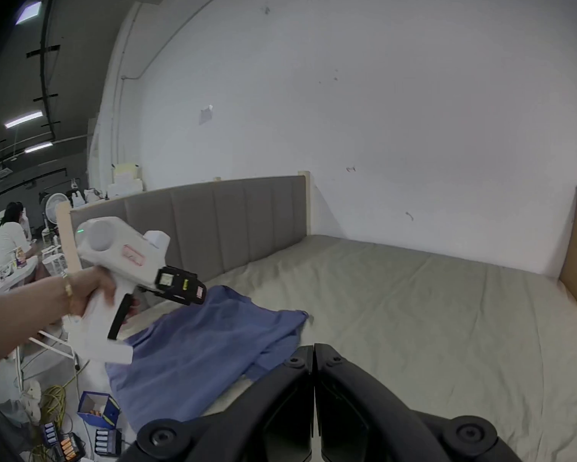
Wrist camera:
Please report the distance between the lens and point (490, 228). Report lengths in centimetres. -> 70.1 centimetres.
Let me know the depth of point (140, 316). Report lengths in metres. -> Roughly 0.557 metres from the viewpoint.
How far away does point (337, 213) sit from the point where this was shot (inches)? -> About 49.1 inches.
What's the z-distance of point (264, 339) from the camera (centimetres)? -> Point (264, 339) sits about 46.2 centimetres away.
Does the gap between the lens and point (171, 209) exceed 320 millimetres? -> Yes.
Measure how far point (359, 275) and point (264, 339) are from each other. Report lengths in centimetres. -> 46.1 centimetres
